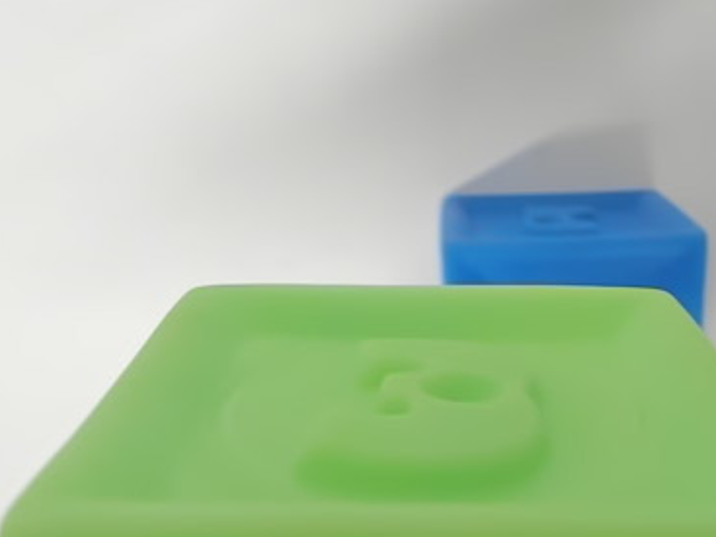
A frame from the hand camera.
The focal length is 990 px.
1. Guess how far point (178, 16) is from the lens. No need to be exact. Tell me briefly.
Depth: 24 centimeters.
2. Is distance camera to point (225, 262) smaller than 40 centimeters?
Yep
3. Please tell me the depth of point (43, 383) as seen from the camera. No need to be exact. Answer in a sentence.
I'd say 27 centimeters.
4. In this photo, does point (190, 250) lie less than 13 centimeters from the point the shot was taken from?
Nope
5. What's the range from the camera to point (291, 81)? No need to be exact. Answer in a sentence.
I'd say 24 centimeters.
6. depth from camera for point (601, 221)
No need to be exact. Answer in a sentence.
It's about 21 centimeters away.
